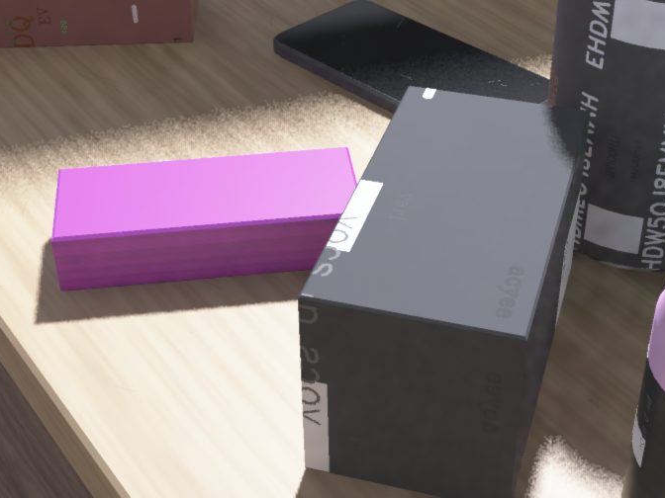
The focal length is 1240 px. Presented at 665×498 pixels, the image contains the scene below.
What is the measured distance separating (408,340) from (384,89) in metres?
0.247

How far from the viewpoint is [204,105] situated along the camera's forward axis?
585 millimetres

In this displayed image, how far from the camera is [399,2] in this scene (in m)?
0.670

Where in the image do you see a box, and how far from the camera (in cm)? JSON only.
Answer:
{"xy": [442, 295], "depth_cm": 35.4}

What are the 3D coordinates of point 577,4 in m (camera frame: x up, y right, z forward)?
(0.085, 0.085, 0.430)

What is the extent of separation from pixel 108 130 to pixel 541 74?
8.28 inches

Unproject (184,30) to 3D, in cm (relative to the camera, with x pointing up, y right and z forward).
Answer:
(11.2, -7.5, 63.1)

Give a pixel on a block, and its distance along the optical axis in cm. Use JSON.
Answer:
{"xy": [197, 217], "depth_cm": 46.6}

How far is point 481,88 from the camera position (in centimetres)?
57.7

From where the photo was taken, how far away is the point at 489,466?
372 mm

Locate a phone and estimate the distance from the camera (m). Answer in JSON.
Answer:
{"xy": [400, 57], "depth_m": 0.602}

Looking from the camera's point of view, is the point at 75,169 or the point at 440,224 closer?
the point at 440,224

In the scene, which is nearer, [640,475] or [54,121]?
[640,475]

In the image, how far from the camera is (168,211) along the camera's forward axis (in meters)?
0.470

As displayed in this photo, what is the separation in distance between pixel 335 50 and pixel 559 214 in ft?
0.819

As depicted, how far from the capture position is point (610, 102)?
436 mm

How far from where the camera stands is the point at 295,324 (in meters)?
0.455

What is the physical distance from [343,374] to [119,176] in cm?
16.5

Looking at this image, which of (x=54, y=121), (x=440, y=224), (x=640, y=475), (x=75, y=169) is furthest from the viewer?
(x=54, y=121)

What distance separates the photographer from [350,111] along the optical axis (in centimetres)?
57.8
